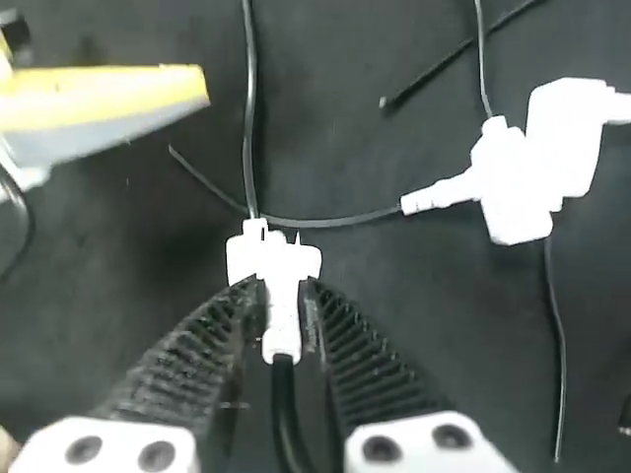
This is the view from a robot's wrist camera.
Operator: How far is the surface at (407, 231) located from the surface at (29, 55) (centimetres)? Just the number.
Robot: 21.5
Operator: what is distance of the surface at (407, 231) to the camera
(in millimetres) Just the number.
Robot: 227
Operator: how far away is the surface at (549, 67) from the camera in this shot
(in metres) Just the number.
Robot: 0.218
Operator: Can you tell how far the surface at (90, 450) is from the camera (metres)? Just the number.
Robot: 0.075
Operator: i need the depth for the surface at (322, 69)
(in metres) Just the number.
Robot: 0.224
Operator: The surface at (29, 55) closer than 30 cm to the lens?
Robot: yes
